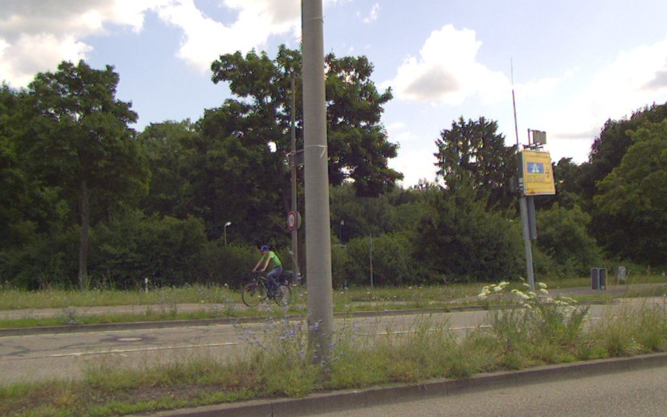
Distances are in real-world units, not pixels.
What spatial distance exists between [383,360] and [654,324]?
472 centimetres

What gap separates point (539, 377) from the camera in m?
7.29

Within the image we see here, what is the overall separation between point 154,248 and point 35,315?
2112 cm

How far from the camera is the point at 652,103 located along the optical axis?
48.2 metres

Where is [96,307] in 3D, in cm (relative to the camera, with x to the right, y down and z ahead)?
(-602, 242, 1596)

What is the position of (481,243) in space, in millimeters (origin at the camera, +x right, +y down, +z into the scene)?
(8377, 1937, 37101)

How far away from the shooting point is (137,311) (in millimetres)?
14214

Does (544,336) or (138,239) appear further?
(138,239)

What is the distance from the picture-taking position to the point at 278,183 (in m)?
30.8

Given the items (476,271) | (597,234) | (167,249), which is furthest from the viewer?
(597,234)

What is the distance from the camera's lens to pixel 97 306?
46.5 ft

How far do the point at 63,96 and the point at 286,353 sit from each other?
30202 millimetres

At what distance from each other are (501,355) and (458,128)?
6536 centimetres

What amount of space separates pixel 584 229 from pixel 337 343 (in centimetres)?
4776

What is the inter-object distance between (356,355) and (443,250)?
30.6 m

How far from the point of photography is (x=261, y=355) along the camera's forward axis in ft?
20.7

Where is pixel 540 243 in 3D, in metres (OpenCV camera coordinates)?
(13.44, 2.25, 42.87)

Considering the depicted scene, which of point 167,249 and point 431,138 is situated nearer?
point 167,249

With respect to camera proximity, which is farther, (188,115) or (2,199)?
(188,115)

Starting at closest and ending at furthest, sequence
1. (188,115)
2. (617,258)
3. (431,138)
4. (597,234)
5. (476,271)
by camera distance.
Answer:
(476,271) → (617,258) → (597,234) → (188,115) → (431,138)

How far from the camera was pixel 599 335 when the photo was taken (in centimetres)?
847

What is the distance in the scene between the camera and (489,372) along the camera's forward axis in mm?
6964

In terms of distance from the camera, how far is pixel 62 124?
32227 mm
